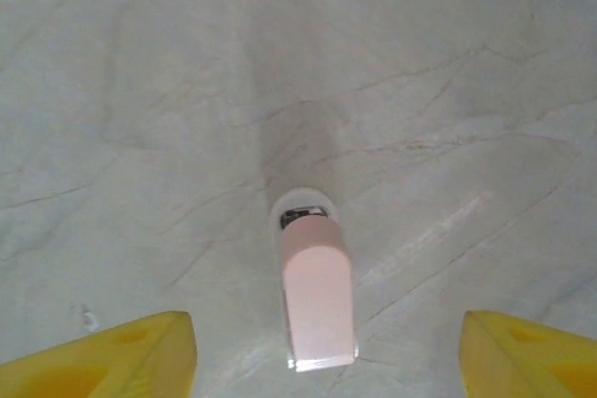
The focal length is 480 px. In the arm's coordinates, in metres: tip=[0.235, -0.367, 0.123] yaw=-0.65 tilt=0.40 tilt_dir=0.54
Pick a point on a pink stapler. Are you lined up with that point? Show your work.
Pink stapler: at (304, 219)
Going straight down, the gripper lands at: (296, 253)
Offset right in the picture ≈ 0.004 m
Offset up in the picture ≈ 0.008 m
Picture right, in the arm's axes = (cos(yaw), sin(yaw)) = (cos(-0.65), sin(-0.65)) = (0.796, -0.605)
Picture up, in the arm's axes = (-sin(yaw), cos(yaw)) = (0.605, 0.796)
Move = offset right × picture right + offset up × picture up = 0.004 × (0.796, -0.605) + 0.008 × (0.605, 0.796) = (0.008, 0.004) m
New position = tip + move = (0.235, -0.367) + (0.008, 0.004) = (0.243, -0.363) m
Distance to move = √(0.008² + 0.004²) = 0.009 m
Lined up (within 0.02 m)? 0.009 < 0.02, so yes
